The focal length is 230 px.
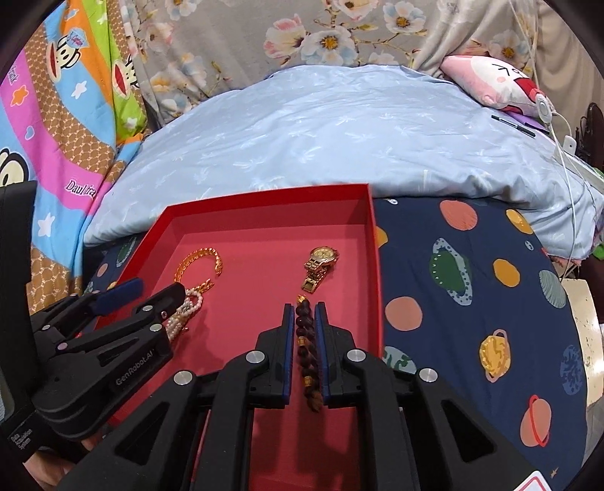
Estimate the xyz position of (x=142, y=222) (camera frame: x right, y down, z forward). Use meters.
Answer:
(-0.240, -0.048, 0.286)

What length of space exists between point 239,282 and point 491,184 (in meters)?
0.32

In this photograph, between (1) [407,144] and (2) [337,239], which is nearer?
(2) [337,239]

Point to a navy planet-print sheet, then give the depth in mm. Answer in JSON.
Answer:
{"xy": [472, 295], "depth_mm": 159}

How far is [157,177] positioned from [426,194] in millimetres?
447

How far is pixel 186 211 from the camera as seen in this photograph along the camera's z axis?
254mm

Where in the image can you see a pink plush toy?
(494, 81)

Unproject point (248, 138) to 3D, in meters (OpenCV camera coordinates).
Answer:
(-0.098, -0.209, 0.380)

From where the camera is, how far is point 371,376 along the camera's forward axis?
6.5 cm

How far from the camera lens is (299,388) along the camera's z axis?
5.62 inches

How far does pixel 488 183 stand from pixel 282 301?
277 millimetres

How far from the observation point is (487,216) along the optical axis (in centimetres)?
20.7

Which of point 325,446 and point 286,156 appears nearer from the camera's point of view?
point 325,446

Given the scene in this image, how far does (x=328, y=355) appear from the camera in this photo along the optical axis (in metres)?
0.08

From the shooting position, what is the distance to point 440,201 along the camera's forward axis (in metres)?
0.23

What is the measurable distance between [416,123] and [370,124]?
0.287 ft

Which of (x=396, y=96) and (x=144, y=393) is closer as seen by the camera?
(x=144, y=393)

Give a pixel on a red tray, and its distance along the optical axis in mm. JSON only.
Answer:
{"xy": [264, 196], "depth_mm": 227}

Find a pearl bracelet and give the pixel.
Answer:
(185, 312)

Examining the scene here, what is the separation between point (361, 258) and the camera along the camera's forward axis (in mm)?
207

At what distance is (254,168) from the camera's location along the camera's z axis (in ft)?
0.97

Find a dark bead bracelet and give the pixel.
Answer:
(307, 351)

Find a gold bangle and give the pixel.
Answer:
[200,264]
